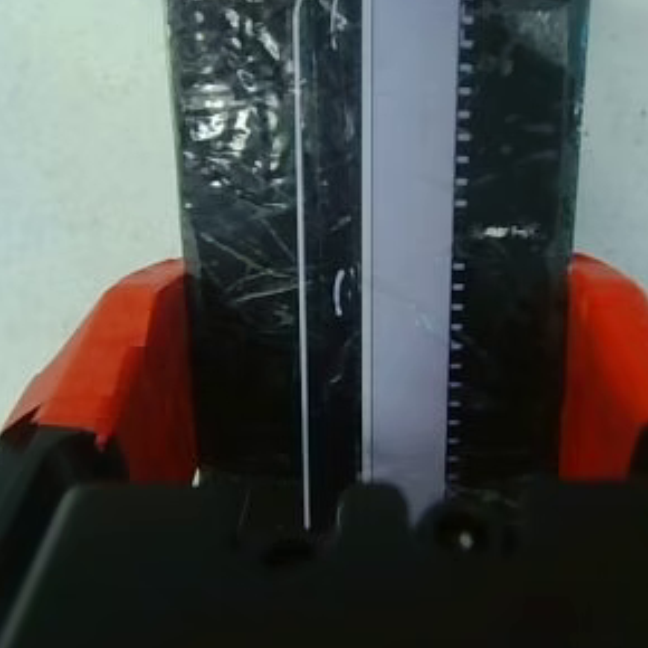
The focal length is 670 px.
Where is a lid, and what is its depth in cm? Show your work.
Pixel: (372, 112)
Endpoints: (181, 172), (574, 181)
Size in pixels = √((574 - 181)² + (181 - 172)²) = 393 px
Physical size ≈ 6.2 cm
Distance = focal length × physical size / size in pixels = 670 × 6.2 / 393 = 10.6 cm
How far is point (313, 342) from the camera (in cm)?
10.9
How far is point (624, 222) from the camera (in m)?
0.165
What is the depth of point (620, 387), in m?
0.090
